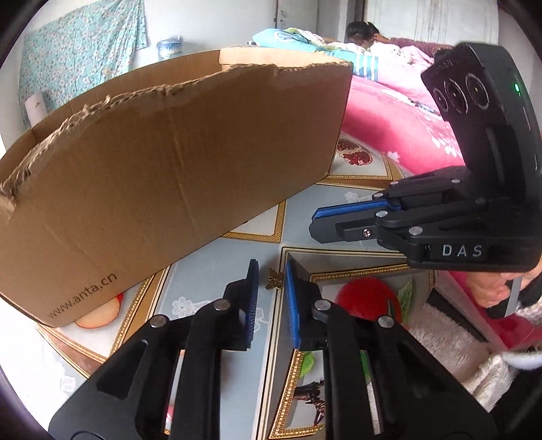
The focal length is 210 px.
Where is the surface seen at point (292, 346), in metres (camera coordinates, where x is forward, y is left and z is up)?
(0.099, -0.011, -0.073)

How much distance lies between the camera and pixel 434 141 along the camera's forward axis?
238mm

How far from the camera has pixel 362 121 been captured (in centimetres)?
30.7

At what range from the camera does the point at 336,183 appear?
195 millimetres

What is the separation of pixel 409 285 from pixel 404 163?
22.9cm

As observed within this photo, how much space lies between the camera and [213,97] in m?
0.08

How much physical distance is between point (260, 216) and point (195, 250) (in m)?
0.06

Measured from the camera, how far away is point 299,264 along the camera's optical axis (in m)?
0.13

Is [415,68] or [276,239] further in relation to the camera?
[415,68]

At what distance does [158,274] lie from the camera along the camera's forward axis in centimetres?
12.4

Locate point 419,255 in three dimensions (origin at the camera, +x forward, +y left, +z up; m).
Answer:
(0.076, -0.067, -0.018)

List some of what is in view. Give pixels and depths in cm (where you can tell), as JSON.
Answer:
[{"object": "white fluffy cloth", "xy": [450, 342]}, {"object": "torn-rimmed cardboard box", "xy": [169, 169], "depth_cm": 8.7}, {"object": "small bronze butterfly charm", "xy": [275, 278], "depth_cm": 12.8}, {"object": "patterned tablecloth", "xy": [234, 257], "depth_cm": 13.8}, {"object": "bed", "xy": [395, 107], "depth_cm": 29.5}]

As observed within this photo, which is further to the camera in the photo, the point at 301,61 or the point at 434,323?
the point at 301,61

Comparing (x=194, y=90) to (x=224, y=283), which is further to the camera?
(x=224, y=283)

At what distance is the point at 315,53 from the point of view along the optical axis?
0.457 feet

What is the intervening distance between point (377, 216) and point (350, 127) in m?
0.28

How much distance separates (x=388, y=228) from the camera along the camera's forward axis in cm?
9.8

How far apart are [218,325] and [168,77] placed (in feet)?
0.96
